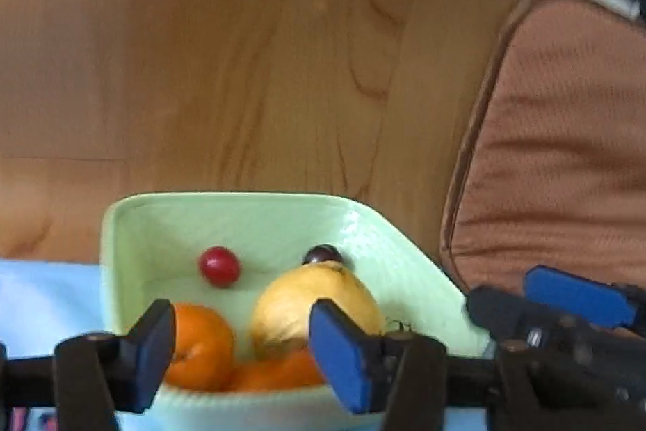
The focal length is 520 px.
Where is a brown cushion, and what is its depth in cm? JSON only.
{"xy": [594, 125], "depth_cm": 36.3}
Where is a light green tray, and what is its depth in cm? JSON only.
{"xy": [154, 235], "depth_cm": 31.6}
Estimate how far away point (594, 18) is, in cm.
32.7
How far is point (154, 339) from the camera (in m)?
0.12
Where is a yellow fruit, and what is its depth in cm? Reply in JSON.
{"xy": [281, 314], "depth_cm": 22.9}
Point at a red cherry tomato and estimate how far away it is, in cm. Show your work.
Position in the image: (220, 264)
Endpoints: (204, 251), (234, 281)
Size in pixels = sqrt((234 - 204)^2 + (281 - 251)^2) = 42 px
True size: about 2.6 cm
Depth = focal length * true size / size in pixels = 520 * 2.6 / 42 = 32.2 cm
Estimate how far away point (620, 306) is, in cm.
17.5
